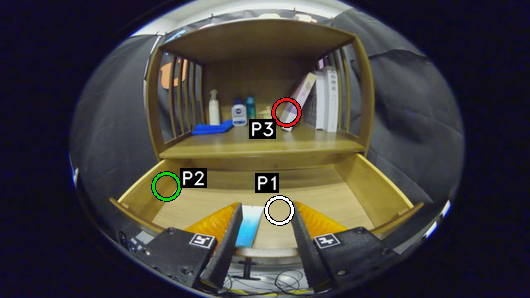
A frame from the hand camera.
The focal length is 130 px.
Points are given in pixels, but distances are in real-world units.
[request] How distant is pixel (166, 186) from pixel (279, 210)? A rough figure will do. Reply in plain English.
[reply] Measured in 3D, the distance from pixel (279, 210) to pixel (166, 186) is 0.29 m.
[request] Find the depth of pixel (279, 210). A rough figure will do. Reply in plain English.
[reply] The distance from the camera to pixel (279, 210) is 0.25 m.
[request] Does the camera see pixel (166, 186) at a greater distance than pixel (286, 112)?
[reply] no
